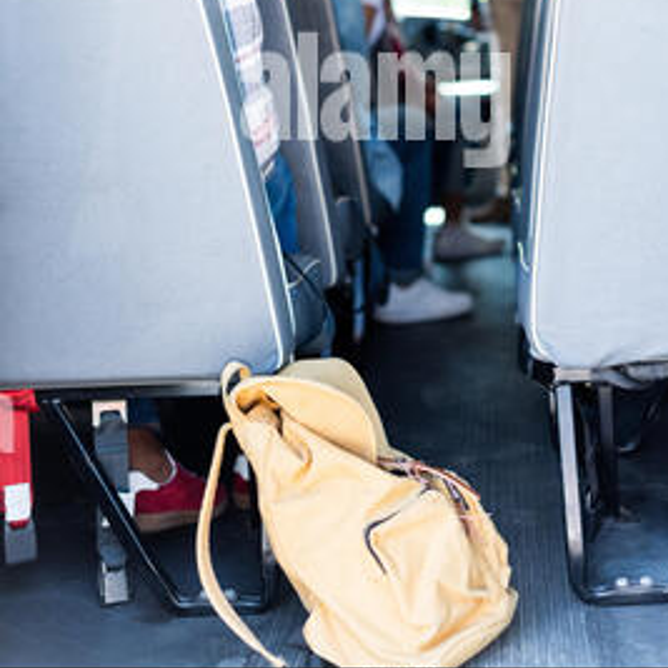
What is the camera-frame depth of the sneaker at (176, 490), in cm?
264.8
